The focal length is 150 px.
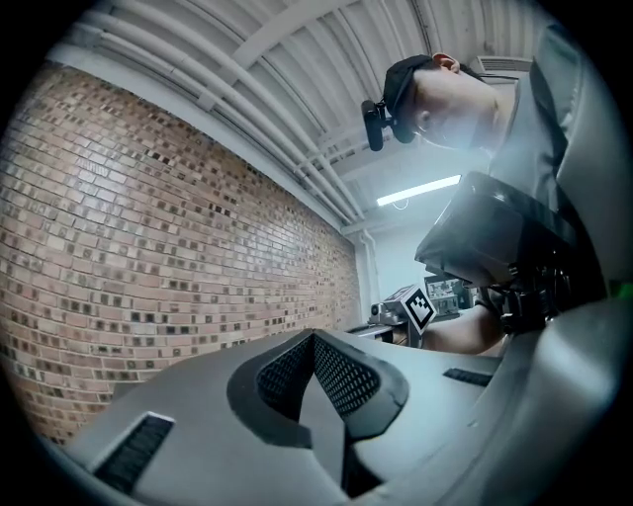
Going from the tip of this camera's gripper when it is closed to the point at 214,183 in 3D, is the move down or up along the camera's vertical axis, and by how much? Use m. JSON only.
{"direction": "up", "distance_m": 0.547}

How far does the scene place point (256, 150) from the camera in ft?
4.40

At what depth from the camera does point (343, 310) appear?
2351 millimetres

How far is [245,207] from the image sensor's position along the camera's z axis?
1.16 metres

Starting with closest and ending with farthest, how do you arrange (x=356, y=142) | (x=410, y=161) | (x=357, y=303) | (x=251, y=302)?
(x=251, y=302) < (x=356, y=142) < (x=410, y=161) < (x=357, y=303)

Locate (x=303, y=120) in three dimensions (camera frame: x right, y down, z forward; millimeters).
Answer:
(-137, -1445, 1350)

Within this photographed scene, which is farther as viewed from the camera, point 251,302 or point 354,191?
point 354,191

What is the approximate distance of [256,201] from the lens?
4.179 feet

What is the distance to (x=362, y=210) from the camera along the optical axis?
2940 millimetres

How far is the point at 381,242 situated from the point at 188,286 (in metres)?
3.48

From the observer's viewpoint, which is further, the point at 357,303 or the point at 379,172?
the point at 357,303

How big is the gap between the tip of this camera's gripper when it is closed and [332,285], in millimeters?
2158

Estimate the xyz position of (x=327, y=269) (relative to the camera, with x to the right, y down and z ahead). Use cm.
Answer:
(18.1, 29.1, 216.8)

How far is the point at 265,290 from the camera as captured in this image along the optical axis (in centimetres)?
116.3

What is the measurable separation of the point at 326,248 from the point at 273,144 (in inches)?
61.11

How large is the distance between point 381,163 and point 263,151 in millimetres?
1414

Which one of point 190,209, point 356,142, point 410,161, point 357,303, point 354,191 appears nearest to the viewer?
point 190,209

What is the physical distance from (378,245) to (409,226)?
2.797 feet

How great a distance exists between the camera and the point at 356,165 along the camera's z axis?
69.53 inches

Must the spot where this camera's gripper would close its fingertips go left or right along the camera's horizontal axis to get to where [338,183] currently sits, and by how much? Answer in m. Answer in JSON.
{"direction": "right", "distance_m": 0.298}

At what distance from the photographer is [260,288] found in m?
1.13

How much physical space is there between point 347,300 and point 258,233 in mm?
2019

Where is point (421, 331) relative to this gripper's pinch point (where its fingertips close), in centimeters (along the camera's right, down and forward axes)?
(15.7, 7.5, 7.6)

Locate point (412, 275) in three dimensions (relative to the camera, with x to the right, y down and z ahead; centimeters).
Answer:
(208.6, 55.3, 284.5)

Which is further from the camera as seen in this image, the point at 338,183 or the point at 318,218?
the point at 318,218

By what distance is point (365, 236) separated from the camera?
9.842 ft

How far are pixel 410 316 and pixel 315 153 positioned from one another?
1.62 m
